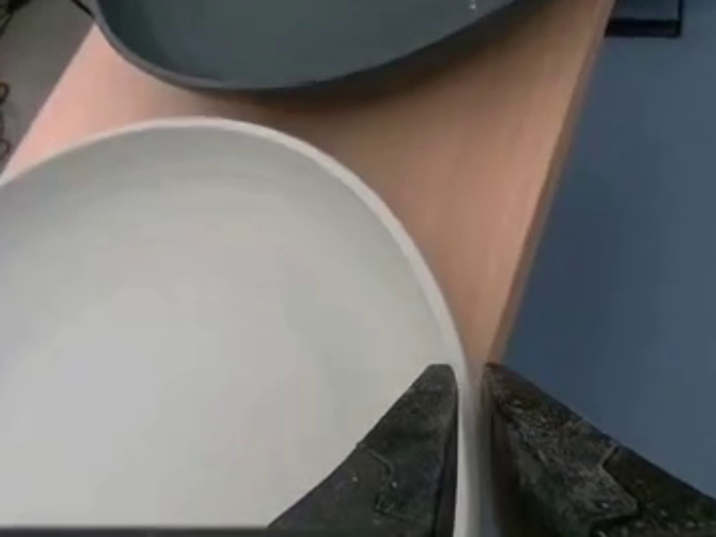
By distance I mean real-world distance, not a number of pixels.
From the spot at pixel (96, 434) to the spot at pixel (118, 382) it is 1.3 centimetres.
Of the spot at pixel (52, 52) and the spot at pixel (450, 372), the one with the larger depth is the spot at pixel (52, 52).
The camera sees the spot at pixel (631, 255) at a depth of 27.7 centimetres.
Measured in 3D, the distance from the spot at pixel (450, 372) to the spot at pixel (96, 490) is 9.7 centimetres.
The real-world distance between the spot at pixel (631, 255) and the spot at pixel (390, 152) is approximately 16.2 centimetres.
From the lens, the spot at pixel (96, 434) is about 15.8 centimetres away.
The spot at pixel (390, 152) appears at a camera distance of 16.3 centimetres.
